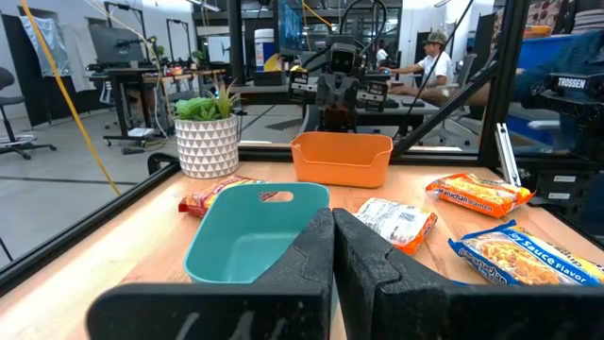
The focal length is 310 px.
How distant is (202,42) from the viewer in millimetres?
5304

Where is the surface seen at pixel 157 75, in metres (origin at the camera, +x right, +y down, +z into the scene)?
(-2.158, -1.436, 4.455)

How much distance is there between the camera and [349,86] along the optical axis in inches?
21.31

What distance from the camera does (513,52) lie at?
0.643m

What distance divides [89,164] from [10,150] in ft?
4.308

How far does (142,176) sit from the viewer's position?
125.90 inches

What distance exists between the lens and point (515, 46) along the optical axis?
2.100ft

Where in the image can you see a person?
(436, 59)

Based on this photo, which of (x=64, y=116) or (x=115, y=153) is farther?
(x=64, y=116)

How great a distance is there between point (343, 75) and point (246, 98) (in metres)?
0.664

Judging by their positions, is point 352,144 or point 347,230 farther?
point 352,144

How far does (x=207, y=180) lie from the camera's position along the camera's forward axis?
2.176 feet

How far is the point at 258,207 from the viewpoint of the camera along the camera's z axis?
435 mm

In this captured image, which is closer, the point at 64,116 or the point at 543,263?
the point at 543,263

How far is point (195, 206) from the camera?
491 mm

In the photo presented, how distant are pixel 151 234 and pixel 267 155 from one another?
38.5 cm

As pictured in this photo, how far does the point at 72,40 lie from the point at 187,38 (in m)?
1.975

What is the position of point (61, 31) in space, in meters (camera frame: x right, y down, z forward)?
(-4.134, -2.410, 5.155)
